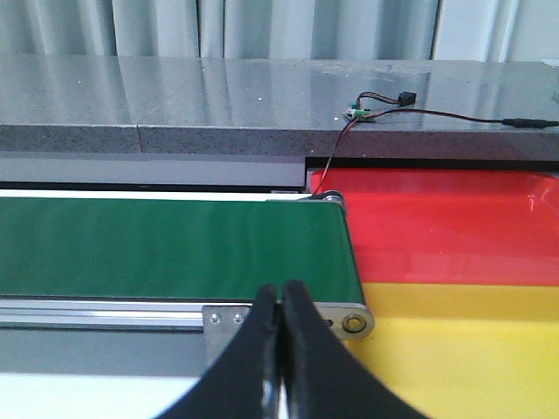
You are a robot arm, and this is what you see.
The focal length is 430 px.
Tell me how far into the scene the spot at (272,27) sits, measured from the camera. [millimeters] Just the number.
1100

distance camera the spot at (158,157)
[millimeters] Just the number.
595

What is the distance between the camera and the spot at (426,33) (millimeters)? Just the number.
1070

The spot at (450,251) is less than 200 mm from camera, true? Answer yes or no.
no

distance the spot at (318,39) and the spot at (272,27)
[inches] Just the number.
4.8

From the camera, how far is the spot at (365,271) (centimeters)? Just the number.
43.4

